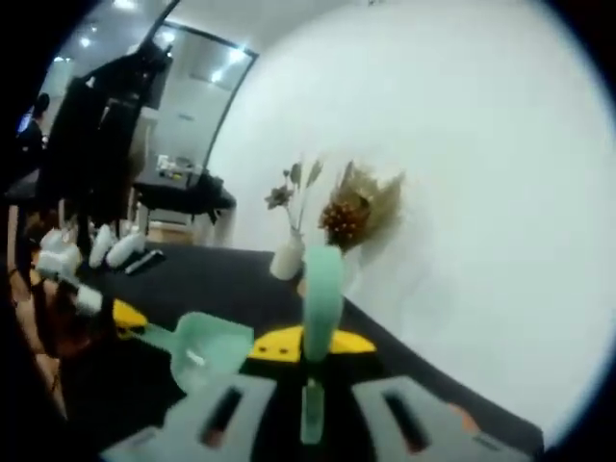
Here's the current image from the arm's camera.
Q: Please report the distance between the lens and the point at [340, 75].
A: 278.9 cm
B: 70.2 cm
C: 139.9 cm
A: B
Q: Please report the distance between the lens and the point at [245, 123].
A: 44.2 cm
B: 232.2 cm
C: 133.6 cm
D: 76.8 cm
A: C
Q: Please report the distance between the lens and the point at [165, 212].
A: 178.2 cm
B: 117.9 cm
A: A
